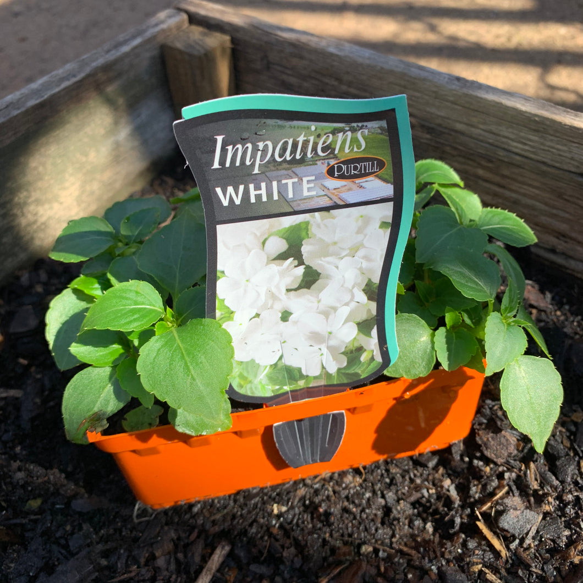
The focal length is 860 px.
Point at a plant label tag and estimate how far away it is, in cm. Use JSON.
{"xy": [302, 234], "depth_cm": 27.1}
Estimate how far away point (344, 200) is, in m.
0.263
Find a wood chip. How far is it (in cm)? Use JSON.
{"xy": [492, 537], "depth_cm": 32.8}
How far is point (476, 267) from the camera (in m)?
0.294
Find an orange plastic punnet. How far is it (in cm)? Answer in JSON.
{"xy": [256, 449], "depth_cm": 32.2}
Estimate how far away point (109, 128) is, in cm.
41.7
